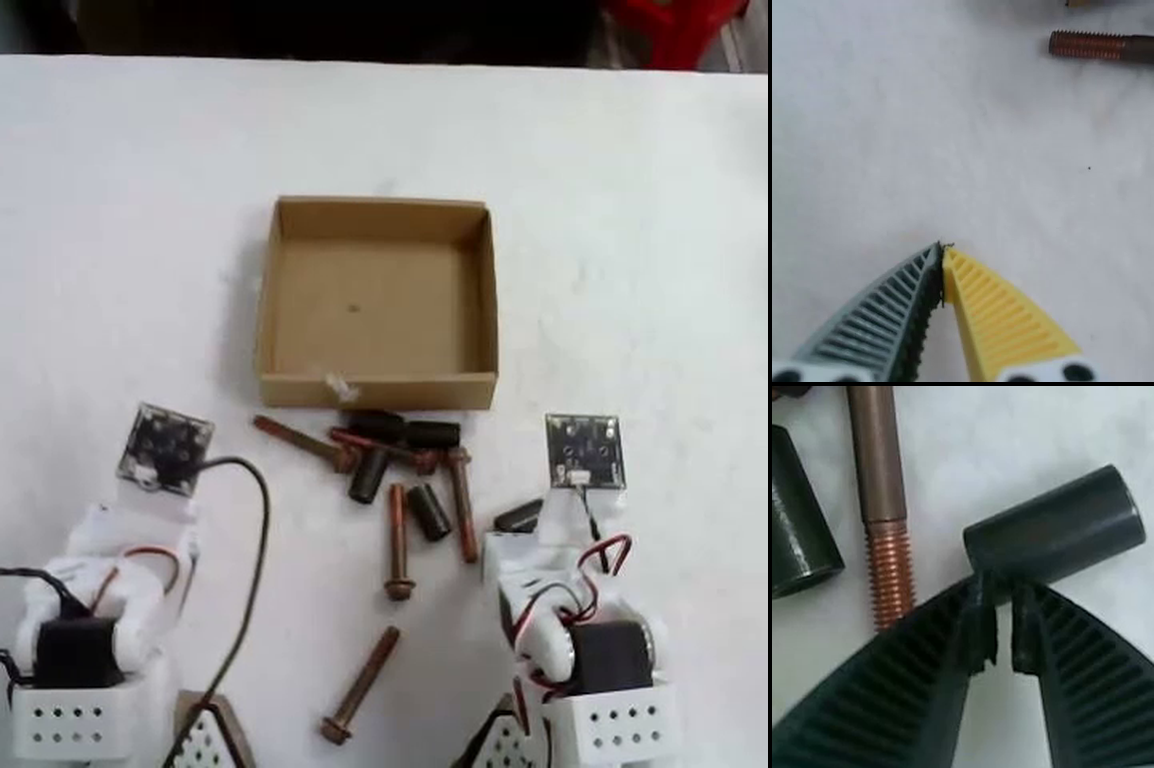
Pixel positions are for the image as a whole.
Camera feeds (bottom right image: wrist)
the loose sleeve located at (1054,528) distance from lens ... 12.0 cm
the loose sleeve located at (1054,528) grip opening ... 1.7 cm
